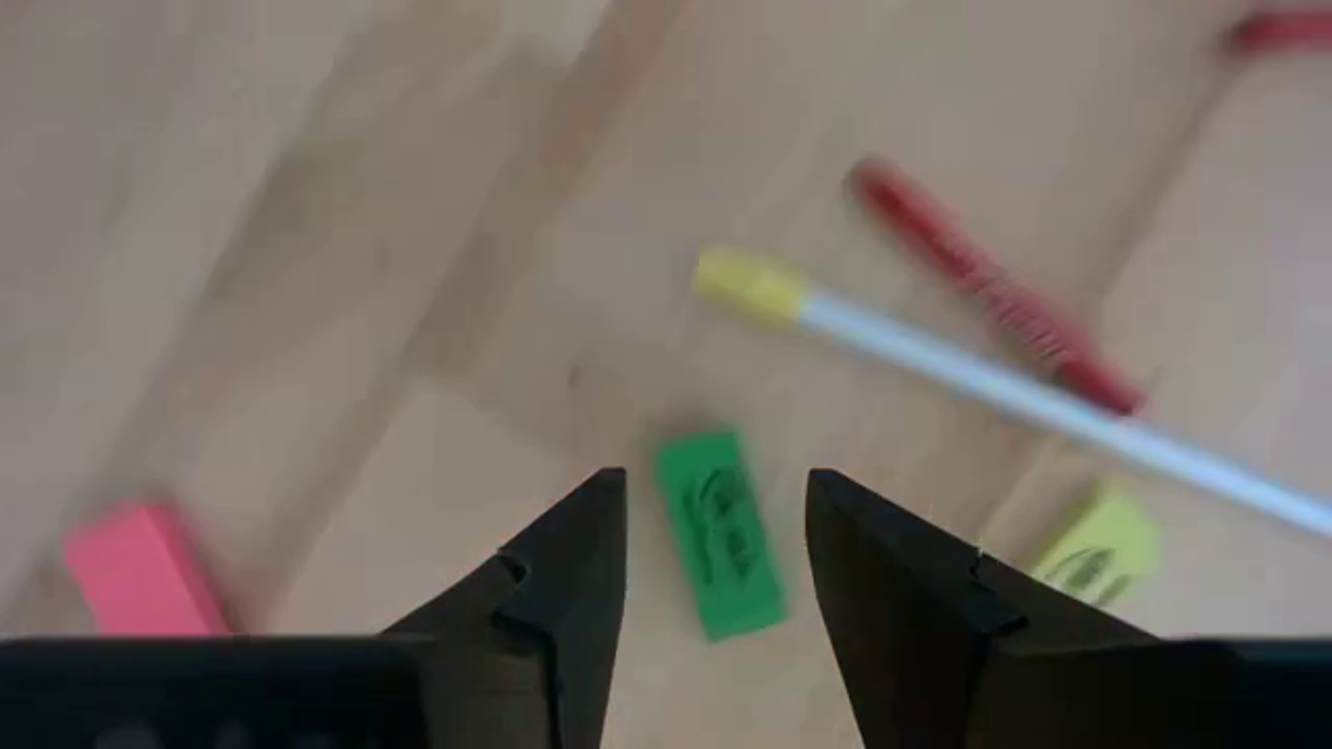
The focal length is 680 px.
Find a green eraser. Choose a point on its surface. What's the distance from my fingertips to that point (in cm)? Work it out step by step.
Where the fingertips would meet: pixel (724, 494), depth ≈ 10.9 cm
Green eraser: pixel (704, 485), depth ≈ 15.4 cm
Forward = object depth - fingertip depth = 15.4 - 10.9 = 4.5 cm
Right of the fingertips ≈ 0.0 cm
Down from the fingertips ≈ 0.6 cm
Total distance = sqrt(forward^2 + right^2 + down^2) = sqrt(4.5^2 + 0.0^2 + 0.6^2) = 4.5 cm
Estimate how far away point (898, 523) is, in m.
0.084
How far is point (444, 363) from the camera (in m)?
0.155
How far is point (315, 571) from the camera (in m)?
0.154
